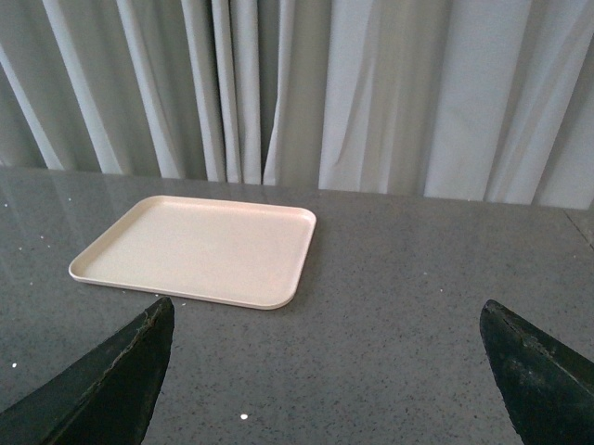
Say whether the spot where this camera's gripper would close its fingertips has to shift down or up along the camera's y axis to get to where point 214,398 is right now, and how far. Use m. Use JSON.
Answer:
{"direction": "down", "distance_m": 0.135}

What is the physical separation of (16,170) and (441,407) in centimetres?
91.8

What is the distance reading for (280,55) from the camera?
55.0cm

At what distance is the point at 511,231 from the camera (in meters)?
0.569

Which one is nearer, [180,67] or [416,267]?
[416,267]

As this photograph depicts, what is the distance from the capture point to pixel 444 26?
1.713 ft

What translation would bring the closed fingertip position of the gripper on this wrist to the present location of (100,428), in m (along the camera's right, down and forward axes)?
(-0.044, 0.015, -0.032)

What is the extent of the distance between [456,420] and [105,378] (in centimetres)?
33.4

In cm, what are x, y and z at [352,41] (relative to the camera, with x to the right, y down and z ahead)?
(7.7, -26.1, 51.6)

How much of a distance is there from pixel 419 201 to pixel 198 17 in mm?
469

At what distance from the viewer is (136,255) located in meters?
0.526

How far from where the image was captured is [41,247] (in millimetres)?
544

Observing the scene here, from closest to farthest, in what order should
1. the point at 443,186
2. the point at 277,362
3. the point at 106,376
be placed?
the point at 106,376, the point at 277,362, the point at 443,186

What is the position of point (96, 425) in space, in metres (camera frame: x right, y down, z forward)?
(-0.037, 0.036, 0.067)

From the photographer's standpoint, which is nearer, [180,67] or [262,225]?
[262,225]

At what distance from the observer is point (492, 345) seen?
9.4 cm

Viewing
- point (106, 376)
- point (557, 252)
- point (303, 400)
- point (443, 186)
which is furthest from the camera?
point (443, 186)

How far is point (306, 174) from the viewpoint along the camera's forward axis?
69.9 centimetres

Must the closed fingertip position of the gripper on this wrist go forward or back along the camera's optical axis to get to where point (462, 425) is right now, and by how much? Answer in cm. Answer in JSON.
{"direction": "forward", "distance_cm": 21.3}

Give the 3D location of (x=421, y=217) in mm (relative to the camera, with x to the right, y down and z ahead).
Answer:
(205, -16, 608)

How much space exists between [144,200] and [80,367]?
614 millimetres

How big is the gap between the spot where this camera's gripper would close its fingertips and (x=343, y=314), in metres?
0.336

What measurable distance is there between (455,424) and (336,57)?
482 mm

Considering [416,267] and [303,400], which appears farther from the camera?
[416,267]

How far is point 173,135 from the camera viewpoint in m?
0.699

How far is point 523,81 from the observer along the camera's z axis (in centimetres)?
52.1

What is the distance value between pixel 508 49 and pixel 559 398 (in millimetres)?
549
